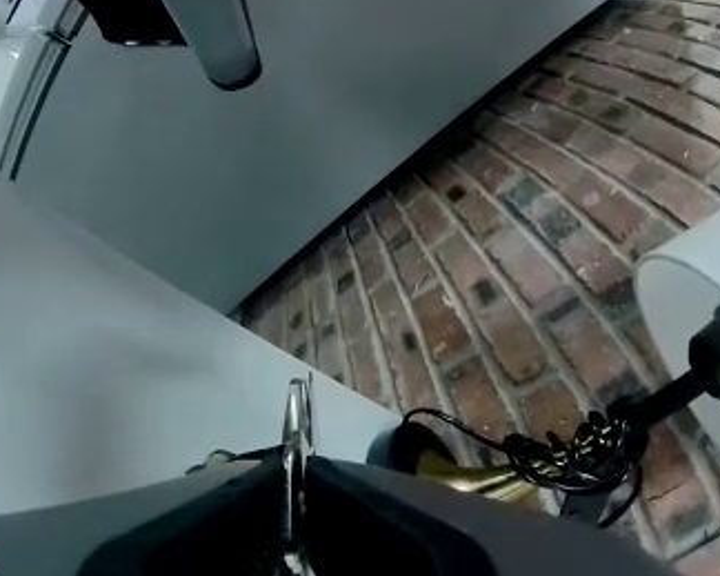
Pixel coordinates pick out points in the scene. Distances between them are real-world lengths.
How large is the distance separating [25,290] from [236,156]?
429 mm

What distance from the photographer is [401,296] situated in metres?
0.481

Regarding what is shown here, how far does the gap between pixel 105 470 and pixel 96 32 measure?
0.519 m

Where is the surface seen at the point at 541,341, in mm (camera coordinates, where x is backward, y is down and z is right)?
(-323, 52, 180)

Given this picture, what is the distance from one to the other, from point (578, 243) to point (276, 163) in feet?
1.367

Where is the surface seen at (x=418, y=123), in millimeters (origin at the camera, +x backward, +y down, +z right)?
(-493, -250, 96)

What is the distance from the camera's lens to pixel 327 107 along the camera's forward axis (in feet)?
1.476

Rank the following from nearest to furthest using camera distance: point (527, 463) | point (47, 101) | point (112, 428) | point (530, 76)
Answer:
point (112, 428)
point (527, 463)
point (47, 101)
point (530, 76)

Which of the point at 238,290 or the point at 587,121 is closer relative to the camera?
the point at 587,121

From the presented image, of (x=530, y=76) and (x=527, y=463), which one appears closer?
(x=527, y=463)

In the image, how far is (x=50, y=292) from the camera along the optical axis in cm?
9.9

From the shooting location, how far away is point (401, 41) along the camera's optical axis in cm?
40.7

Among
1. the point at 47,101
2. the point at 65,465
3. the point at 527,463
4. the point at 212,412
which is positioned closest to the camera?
the point at 65,465

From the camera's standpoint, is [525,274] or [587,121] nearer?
[525,274]

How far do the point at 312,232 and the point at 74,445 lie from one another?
527mm

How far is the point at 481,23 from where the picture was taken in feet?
1.331

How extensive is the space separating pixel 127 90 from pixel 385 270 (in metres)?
0.470

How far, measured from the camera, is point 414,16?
15.24 inches

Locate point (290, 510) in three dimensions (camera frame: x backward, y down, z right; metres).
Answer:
(-0.098, 0.074, -0.021)

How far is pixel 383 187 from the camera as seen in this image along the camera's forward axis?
0.667 m

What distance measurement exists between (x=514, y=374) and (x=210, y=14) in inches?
14.35

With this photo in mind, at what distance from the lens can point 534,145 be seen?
0.458 metres

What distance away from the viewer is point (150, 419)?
0.110 m
